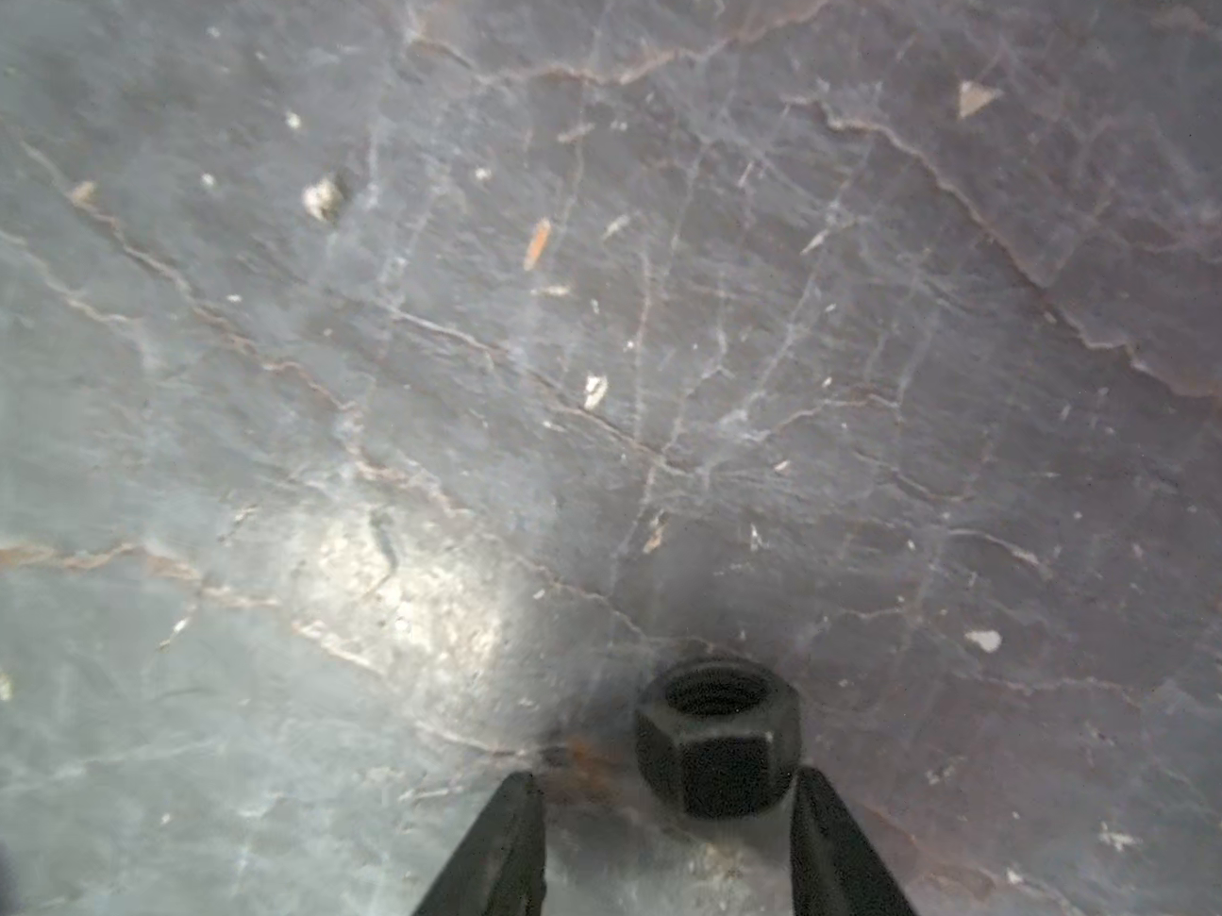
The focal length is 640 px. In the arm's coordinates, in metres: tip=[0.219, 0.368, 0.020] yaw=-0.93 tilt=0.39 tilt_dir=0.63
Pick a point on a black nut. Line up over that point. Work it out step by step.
Black nut: pixel (736, 780)
Where the gripper would land: (661, 788)
Gap right in the image ≈ 0.011 m
Gap up in the image ≈ 0.009 m
Image right, in the arm's axes = (cos(yaw), sin(yaw)) = (cos(-0.93), sin(-0.93)) = (0.598, -0.802)
Image up, in the arm's axes = (-sin(yaw), cos(yaw)) = (0.802, 0.598)
Move = gap right * image right + gap up * image up = 0.011 * (0.598, -0.802) + 0.009 * (0.802, 0.598) = (0.014, -0.003) m
Target = tip + move = (0.219, 0.368) + (0.014, -0.003) = (0.233, 0.365) m
Distance to move = sqrt(0.014^2 + (-0.003)^2) = 0.014 m
Lined up before moving (within 0.02 m)? 0.014 < 0.02, so yes
